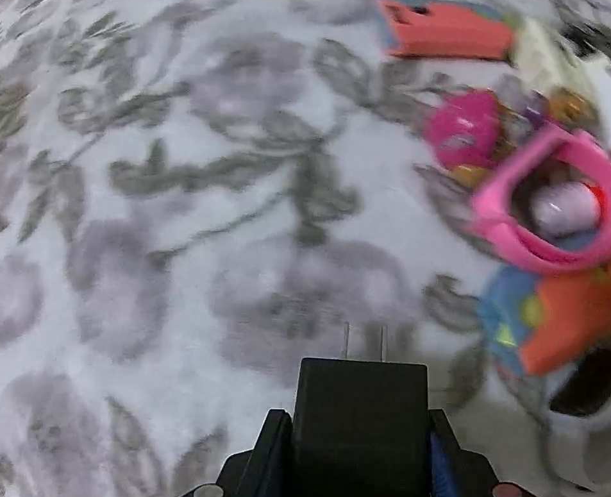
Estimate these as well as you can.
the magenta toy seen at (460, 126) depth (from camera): 13 cm.
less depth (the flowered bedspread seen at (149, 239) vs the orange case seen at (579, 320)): The orange case.
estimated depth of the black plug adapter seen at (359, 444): 9 cm.
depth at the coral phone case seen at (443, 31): 17 cm.
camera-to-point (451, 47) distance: 18 cm.
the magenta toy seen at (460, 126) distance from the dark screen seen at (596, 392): 11 cm.
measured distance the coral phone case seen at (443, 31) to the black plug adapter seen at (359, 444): 19 cm.
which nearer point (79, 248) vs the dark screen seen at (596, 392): The dark screen seen at (596, 392).
